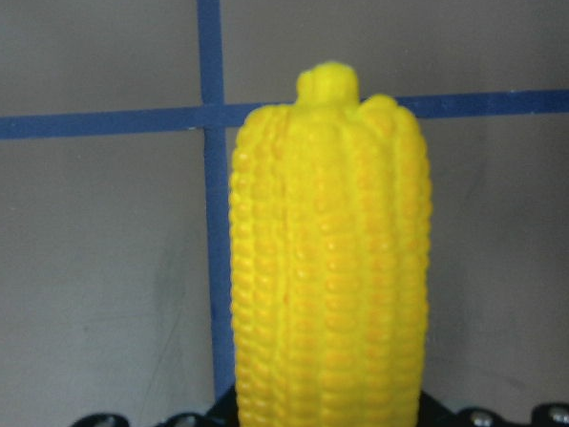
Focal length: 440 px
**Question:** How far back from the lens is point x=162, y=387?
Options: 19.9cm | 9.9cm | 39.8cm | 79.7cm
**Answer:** 19.9cm

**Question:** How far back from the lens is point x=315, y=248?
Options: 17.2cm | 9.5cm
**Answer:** 9.5cm

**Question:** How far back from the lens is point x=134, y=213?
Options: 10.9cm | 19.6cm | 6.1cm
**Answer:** 19.6cm

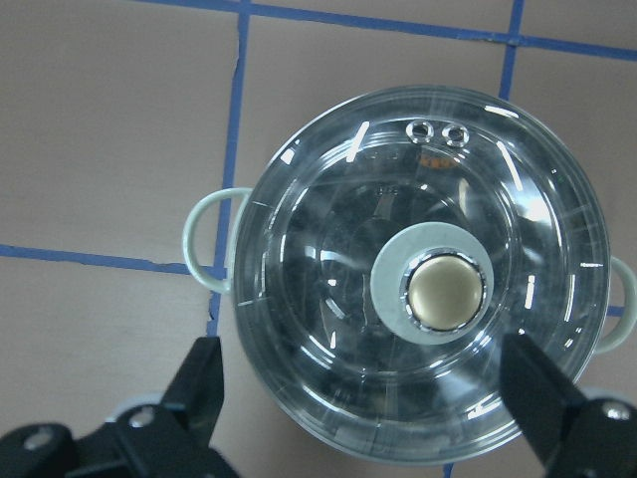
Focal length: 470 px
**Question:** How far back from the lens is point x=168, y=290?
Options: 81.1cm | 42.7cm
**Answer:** 42.7cm

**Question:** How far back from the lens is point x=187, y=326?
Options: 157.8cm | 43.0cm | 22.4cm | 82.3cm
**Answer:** 43.0cm

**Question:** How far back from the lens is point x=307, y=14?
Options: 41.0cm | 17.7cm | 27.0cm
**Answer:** 41.0cm

